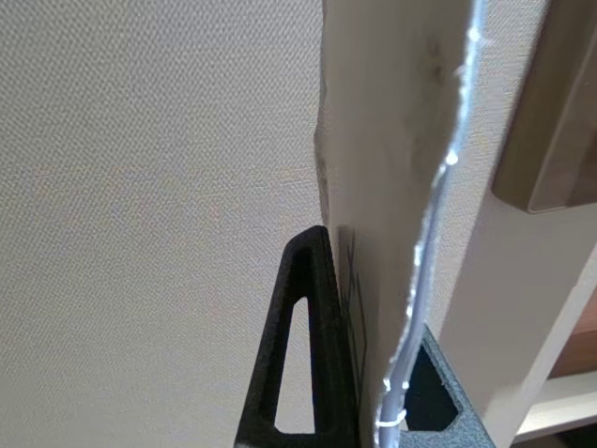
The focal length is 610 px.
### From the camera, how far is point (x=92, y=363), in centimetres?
25.9 centimetres

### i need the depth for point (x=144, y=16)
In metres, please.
0.184 metres

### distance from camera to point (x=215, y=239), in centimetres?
24.0 centimetres

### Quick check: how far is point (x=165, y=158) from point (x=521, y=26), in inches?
5.3 inches

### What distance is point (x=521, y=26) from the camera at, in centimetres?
22.7 centimetres

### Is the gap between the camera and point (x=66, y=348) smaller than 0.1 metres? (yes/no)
No

